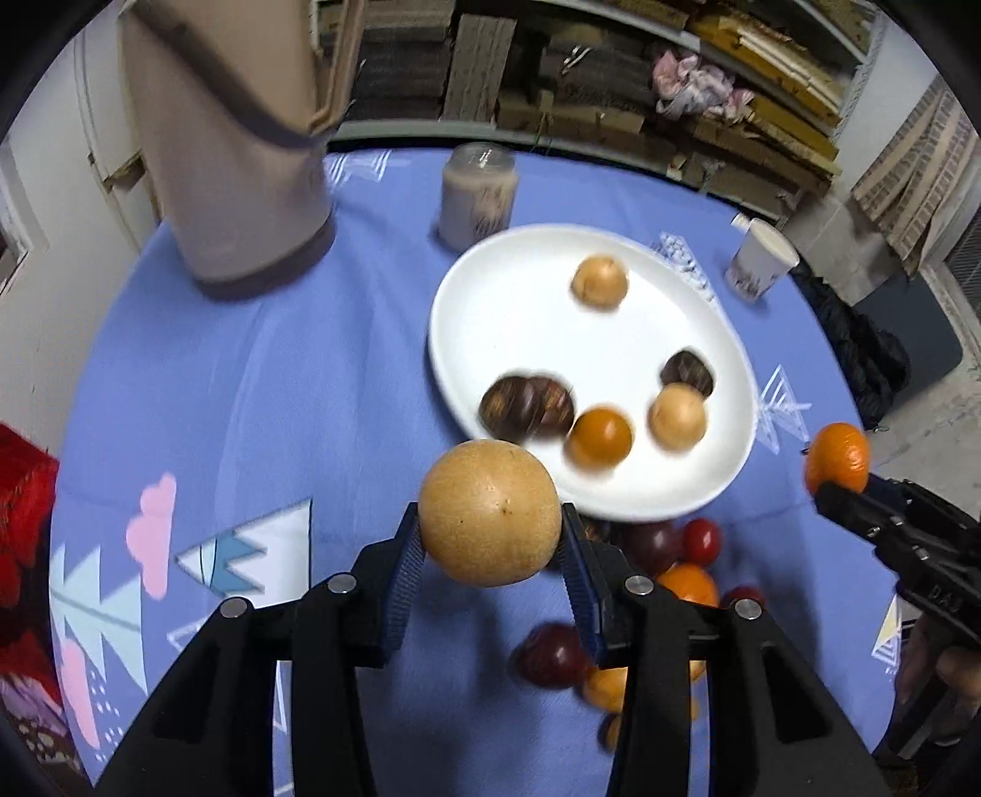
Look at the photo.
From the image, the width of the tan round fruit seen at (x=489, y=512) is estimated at 4.2 cm.
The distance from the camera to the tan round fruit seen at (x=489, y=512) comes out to 10.1 cm.
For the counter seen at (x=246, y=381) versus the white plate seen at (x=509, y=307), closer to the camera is the counter.
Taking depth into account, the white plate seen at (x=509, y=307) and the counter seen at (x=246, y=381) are 21.2 cm apart.
